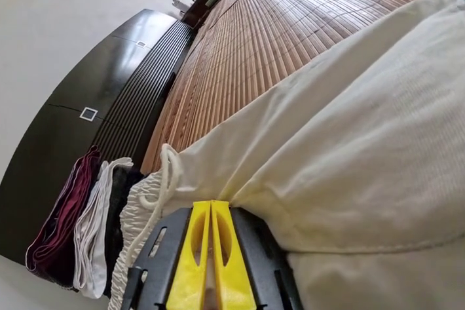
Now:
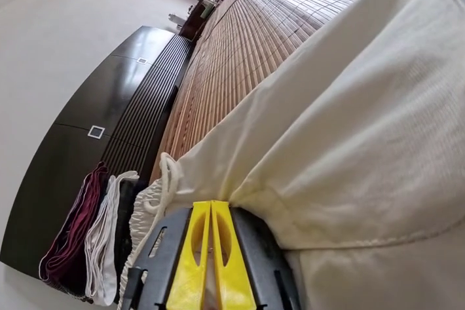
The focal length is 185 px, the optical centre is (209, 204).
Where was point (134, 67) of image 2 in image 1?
[132, 50]
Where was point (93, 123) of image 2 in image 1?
[86, 105]
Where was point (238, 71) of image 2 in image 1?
[248, 64]
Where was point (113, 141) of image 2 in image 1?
[106, 124]
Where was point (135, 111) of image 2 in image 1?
[130, 95]
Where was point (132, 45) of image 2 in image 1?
[132, 27]
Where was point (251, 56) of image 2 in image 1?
[264, 50]
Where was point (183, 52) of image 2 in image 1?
[184, 39]
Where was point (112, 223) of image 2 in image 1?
[103, 211]
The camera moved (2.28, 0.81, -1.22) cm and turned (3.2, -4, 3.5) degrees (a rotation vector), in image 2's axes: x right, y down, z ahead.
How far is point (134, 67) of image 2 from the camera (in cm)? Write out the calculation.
In image 1: (132, 50)
Lens distortion: too large to triangulate
Estimated depth ≈ 131.9 cm
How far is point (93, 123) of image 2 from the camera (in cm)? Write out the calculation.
In image 1: (86, 105)
Lens distortion: too large to triangulate
Estimated depth ≈ 105.3 cm
